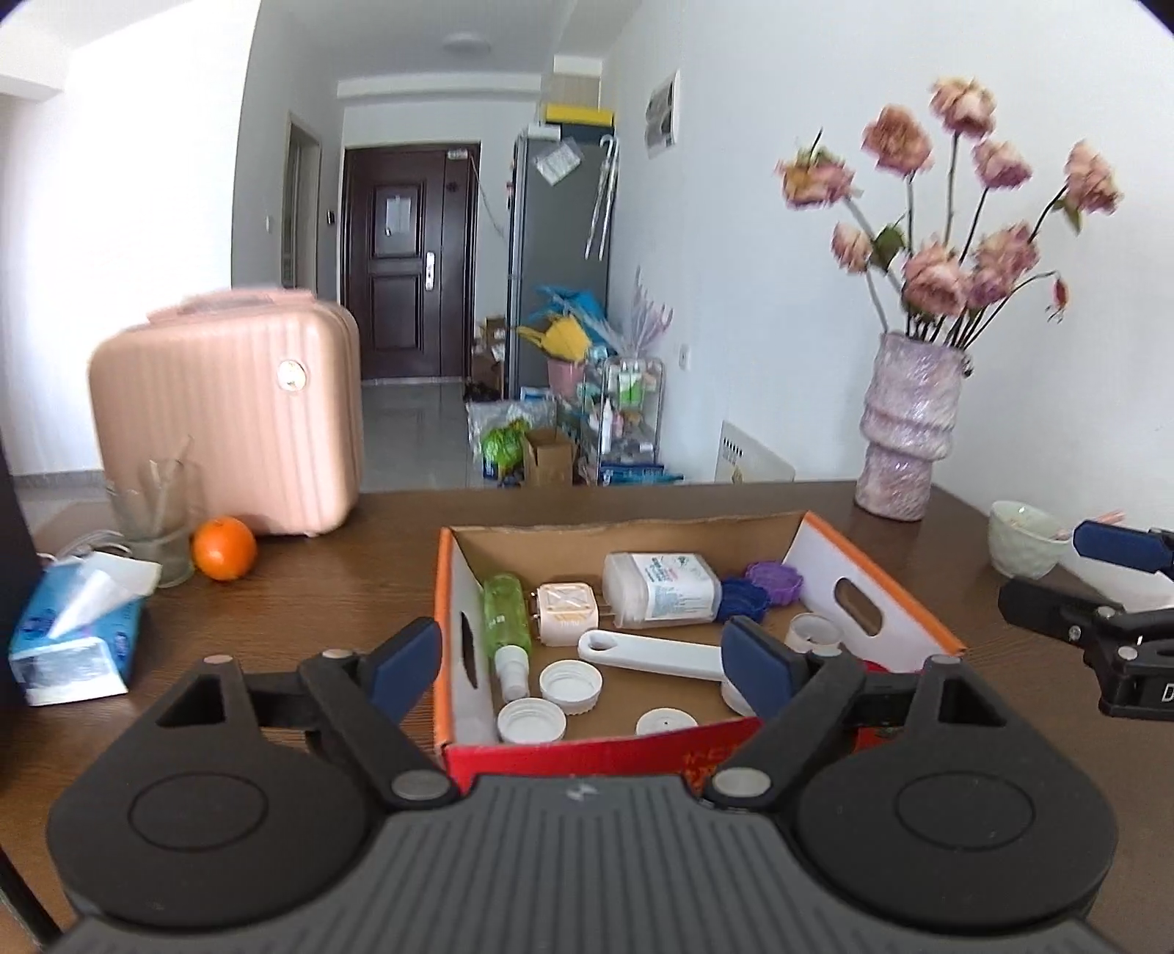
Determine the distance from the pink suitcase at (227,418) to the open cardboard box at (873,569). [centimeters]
58.1 centimeters

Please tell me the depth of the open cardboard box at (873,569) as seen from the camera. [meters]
0.385 meters

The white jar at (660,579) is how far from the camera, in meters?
0.410 meters

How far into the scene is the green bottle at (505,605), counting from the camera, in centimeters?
39.6 centimeters

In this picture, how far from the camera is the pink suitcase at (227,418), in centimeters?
43.8 centimeters

